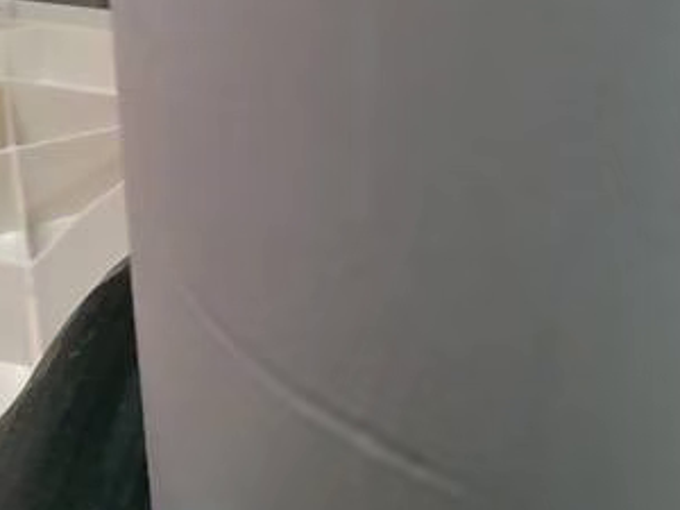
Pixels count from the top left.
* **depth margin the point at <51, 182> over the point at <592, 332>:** 260 millimeters
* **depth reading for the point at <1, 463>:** 63 millimeters
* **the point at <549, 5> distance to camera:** 48 millimeters
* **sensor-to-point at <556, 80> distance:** 50 millimeters
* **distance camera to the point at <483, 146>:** 51 millimeters
